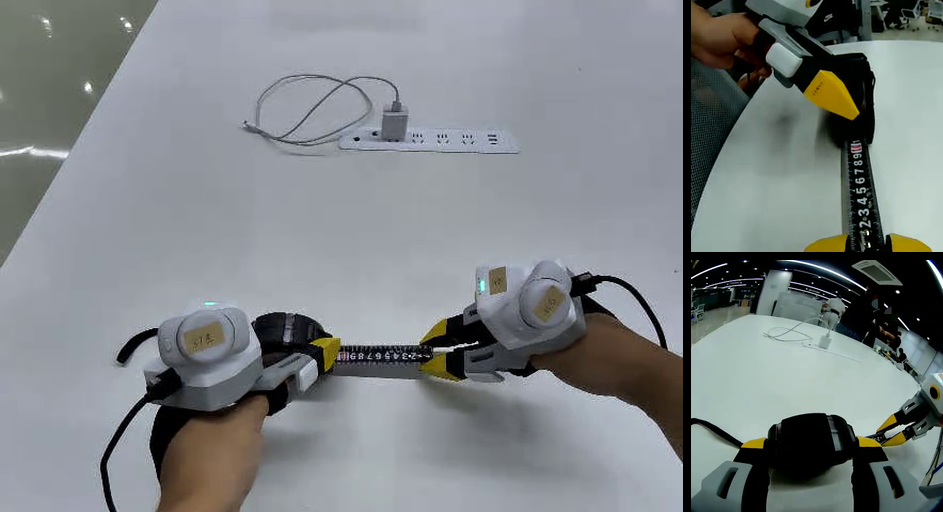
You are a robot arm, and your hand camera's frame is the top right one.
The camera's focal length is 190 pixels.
Looking through the camera, the black tape measure case at (859, 91) is about 17 centimeters away.
In camera coordinates, the surface at (829, 80) has a depth of 15 centimeters.
A string stretched from the black tape measure case at (859, 91) to the surface at (829, 80) would measure 3 centimeters.
Measured from the camera, the surface at (930, 145) is 18 centimeters away.
From the camera, the surface at (890, 62) is more distant than the surface at (898, 250) by 29 centimeters.
A straight line from the surface at (930, 145) to the surface at (890, 62) would be 25 centimeters long.
Looking at the surface at (730, 182) and the surface at (902, 32), what sits nearer the lens is the surface at (730, 182).
